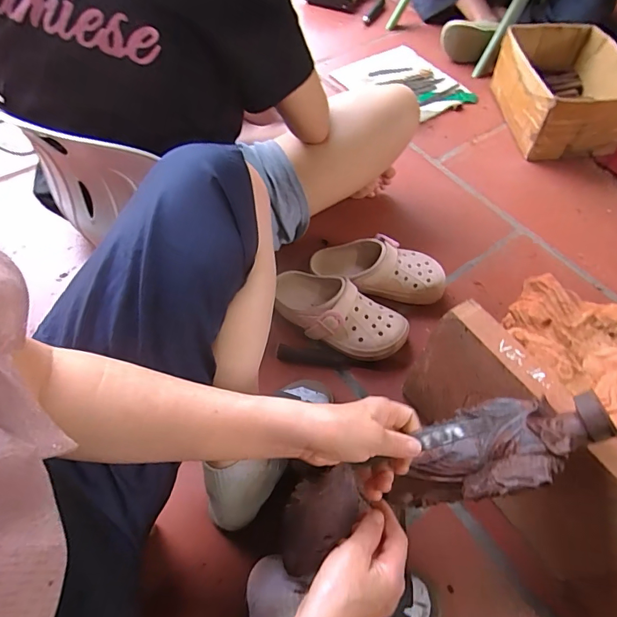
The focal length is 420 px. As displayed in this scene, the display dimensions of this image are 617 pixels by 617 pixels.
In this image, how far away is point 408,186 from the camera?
954mm

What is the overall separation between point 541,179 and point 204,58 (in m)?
0.82

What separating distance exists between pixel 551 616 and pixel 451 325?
39.7cm

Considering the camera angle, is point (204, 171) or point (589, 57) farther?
point (589, 57)

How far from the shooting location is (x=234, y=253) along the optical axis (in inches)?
16.04

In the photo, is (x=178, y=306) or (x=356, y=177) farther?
(x=356, y=177)

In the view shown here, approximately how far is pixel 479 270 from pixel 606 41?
750 millimetres

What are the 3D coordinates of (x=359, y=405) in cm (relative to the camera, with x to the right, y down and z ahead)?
(4.7, 8.7, 37.9)

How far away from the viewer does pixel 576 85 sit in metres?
1.08

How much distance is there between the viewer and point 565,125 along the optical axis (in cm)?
90.3

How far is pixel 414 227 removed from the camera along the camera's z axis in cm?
89.4

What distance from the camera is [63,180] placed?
0.66 m

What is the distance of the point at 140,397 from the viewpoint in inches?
13.21

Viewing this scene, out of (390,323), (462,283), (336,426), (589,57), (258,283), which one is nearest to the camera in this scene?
(336,426)

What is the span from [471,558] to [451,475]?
226mm

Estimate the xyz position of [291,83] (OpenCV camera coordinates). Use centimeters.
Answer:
(-2.1, -30.0, 57.5)

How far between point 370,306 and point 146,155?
0.39 m

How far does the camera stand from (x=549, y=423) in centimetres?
39.3

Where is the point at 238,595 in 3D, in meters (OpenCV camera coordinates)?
(-0.086, 0.359, 0.532)

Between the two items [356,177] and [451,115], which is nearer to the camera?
[356,177]

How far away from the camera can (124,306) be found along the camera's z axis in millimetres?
372

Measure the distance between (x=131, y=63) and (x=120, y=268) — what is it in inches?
10.39

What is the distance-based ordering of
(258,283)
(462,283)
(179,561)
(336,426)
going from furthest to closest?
(462,283) > (179,561) > (258,283) > (336,426)
